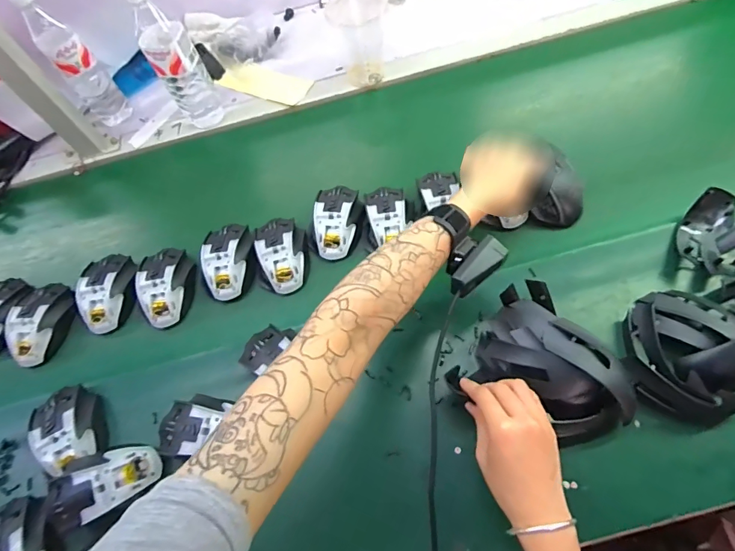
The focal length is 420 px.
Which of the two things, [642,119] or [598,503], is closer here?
[598,503]

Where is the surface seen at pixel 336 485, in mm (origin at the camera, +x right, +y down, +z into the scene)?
(-37, 251, 505)

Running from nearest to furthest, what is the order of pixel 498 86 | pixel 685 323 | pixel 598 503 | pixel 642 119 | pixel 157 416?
pixel 598 503 < pixel 685 323 < pixel 157 416 < pixel 642 119 < pixel 498 86

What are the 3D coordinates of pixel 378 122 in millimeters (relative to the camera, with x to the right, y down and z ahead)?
(20, -277, 766)

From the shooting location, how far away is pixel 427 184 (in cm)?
59.7

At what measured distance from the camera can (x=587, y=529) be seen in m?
0.40

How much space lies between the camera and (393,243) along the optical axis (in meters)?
0.41

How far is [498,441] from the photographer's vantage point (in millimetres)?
363

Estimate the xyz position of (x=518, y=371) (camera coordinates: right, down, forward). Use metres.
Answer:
(0.153, 0.097, 0.428)

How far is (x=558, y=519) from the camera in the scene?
35.5 centimetres

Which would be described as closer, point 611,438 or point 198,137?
point 611,438

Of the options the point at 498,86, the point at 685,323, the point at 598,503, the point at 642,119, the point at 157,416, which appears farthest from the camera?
the point at 498,86

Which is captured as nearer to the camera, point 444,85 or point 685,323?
point 685,323

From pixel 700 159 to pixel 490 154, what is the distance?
34.4 centimetres

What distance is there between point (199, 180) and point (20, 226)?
1.014 ft

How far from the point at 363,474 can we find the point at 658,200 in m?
0.53

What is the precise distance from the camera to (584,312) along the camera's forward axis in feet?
1.68

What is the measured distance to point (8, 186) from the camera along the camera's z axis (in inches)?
29.70

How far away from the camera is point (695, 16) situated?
28.60 inches

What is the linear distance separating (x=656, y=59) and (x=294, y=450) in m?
0.82

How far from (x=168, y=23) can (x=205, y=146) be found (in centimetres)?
19.0

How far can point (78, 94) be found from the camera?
28.18 inches

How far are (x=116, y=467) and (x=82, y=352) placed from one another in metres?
0.20
